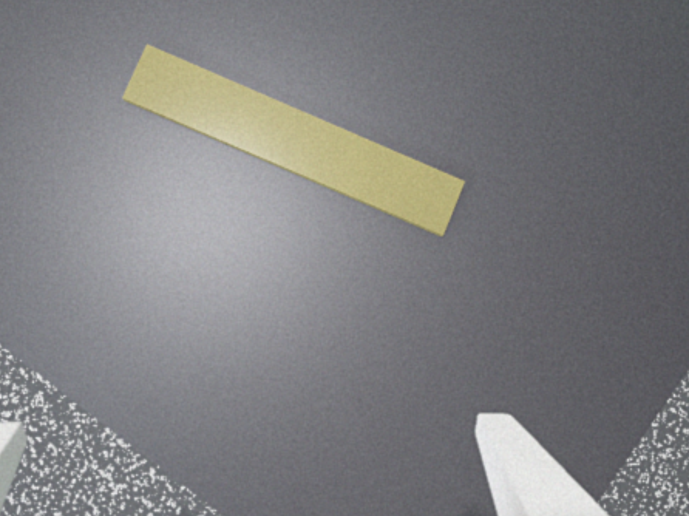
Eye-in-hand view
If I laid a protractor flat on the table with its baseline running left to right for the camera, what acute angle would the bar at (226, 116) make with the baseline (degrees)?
22
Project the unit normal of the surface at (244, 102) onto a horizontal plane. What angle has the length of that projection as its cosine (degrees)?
90
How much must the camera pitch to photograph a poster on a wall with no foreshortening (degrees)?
81
